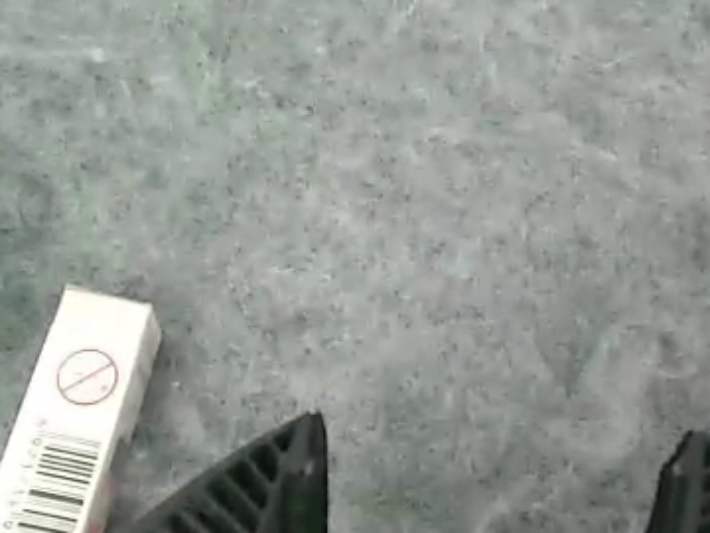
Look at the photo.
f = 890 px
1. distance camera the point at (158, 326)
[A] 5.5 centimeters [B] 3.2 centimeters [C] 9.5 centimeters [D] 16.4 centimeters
[D] 16.4 centimeters
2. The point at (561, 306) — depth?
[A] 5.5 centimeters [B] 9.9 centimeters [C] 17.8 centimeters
[C] 17.8 centimeters
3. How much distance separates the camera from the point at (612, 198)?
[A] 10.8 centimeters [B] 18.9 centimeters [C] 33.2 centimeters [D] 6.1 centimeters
[B] 18.9 centimeters
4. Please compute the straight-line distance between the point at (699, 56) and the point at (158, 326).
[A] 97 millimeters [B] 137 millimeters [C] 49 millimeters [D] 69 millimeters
[B] 137 millimeters
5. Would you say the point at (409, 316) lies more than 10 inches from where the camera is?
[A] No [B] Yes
[A] No
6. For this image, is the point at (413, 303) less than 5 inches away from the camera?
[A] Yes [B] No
[B] No
